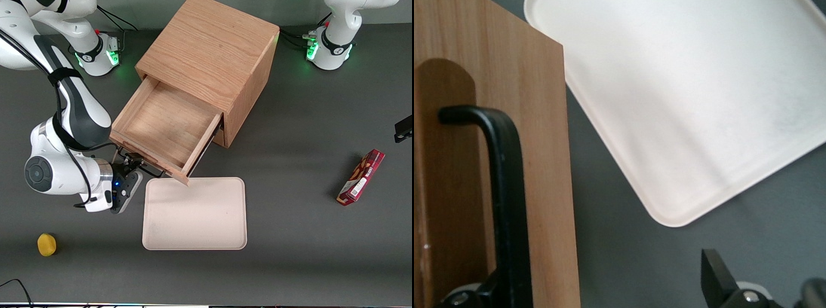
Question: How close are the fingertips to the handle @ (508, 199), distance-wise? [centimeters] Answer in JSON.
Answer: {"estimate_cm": 6.7}

